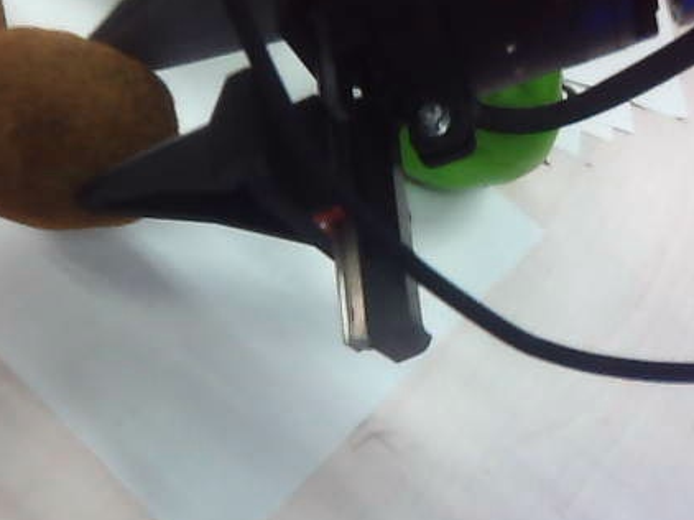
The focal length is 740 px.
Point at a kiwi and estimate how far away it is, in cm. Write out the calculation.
Pixel: (40, 109)
Edge pixels: (19, 220), (80, 36)
Span in pixels = sqrt((80 - 19)^2 + (220 - 36)^2) = 194 px
Real span ≈ 5.4 cm
Distance from the camera = focal length * real span / span in pixels = 740 * 5.4 / 194 = 20.6 cm
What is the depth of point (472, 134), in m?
0.18
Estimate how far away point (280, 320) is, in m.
0.27
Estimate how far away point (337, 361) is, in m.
0.27
